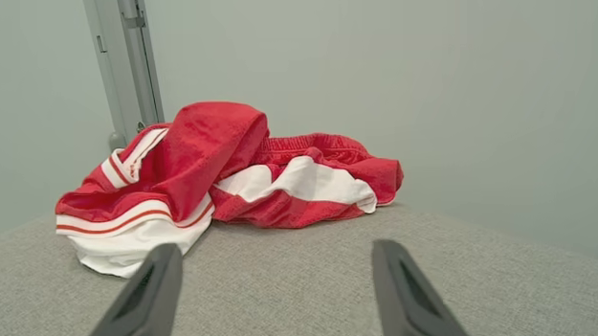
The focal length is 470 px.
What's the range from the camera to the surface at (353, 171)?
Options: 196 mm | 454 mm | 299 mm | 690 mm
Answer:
454 mm
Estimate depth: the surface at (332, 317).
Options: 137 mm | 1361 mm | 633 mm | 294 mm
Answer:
294 mm
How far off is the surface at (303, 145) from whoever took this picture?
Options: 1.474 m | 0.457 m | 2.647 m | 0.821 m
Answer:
0.457 m
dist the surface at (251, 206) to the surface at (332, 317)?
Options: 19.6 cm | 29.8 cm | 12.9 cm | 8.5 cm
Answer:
12.9 cm
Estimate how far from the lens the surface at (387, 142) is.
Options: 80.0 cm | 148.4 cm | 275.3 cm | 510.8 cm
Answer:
80.0 cm
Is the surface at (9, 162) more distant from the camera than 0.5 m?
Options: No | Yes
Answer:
Yes
